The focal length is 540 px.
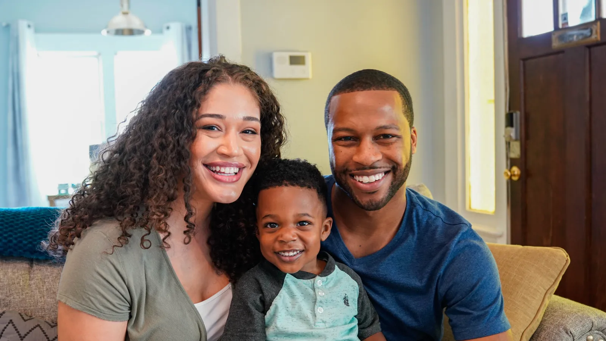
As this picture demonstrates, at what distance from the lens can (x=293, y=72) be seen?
3.23 metres

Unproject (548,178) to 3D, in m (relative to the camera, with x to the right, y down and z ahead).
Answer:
(1.24, 0.04, 2.72)

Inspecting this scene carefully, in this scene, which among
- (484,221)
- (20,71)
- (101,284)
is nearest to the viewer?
(101,284)

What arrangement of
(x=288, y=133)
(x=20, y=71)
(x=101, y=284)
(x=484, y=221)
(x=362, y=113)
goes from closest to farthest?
(x=101, y=284) → (x=362, y=113) → (x=288, y=133) → (x=484, y=221) → (x=20, y=71)

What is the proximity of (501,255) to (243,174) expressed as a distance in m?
0.84

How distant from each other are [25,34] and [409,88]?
4.36 metres

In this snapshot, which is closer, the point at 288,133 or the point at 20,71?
the point at 288,133

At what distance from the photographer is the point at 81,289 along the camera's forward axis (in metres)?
1.18

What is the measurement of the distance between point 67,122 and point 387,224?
17.6 ft

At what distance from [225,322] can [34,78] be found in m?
5.43

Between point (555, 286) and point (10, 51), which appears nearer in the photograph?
point (555, 286)

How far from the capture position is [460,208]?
130 inches

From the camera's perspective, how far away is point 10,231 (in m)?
1.63

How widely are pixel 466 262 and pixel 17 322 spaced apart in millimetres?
1252

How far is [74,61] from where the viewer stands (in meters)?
6.02

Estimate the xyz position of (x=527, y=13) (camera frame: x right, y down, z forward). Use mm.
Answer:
(1172, -820, 2824)

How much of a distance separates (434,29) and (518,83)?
774 mm

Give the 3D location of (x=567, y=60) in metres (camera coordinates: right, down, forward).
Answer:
(1.26, -0.52, 2.56)

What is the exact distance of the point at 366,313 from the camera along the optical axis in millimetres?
1433

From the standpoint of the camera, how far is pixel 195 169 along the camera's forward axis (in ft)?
4.33

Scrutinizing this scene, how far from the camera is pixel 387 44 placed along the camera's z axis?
3420 mm

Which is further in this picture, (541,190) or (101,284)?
(541,190)

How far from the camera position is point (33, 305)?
1615 mm
